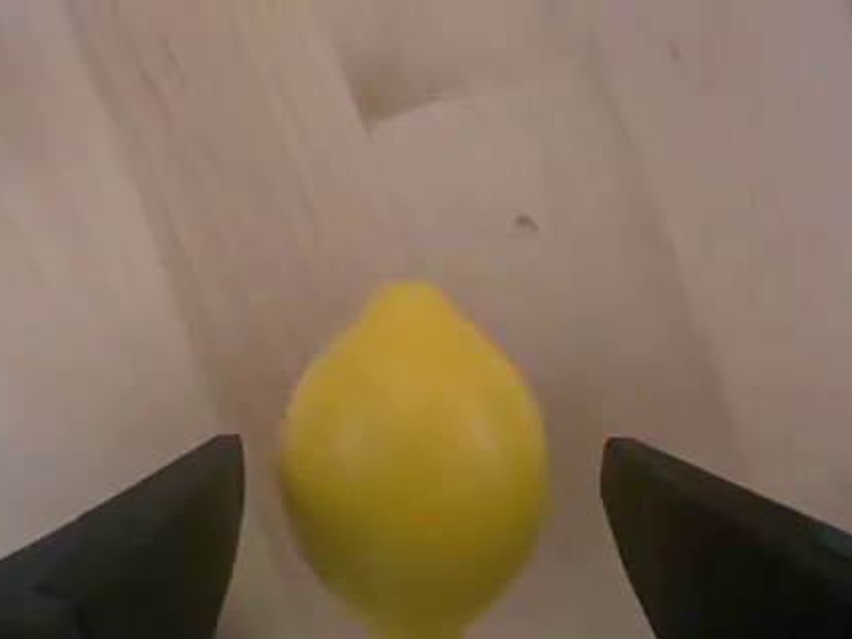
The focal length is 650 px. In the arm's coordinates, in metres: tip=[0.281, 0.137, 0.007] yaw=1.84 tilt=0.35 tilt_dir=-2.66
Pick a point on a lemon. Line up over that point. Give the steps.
Lemon: at (414, 491)
Going straight down, the gripper lands at: (438, 467)
Offset right in the image ≈ -0.003 m
Offset up in the image ≈ 0.000 m
Image right, in the arm's axes = (cos(yaw), sin(yaw)) = (cos(1.84), sin(1.84)) = (-0.266, 0.964)
Image up, in the arm's axes = (-sin(yaw), cos(yaw)) = (-0.964, -0.266)
Move = offset right · image right + offset up · image up = -0.003 · (-0.266, 0.964) + 0.000 · (-0.964, -0.266) = (0.001, -0.003) m
Goal = tip + move = (0.281, 0.137) + (0.001, -0.003) = (0.282, 0.134) m
Distance to move = √(0.001² + (-0.003)²) = 0.003 m
Already lined up (within 0.02 m)? 0.003 < 0.02, so yes
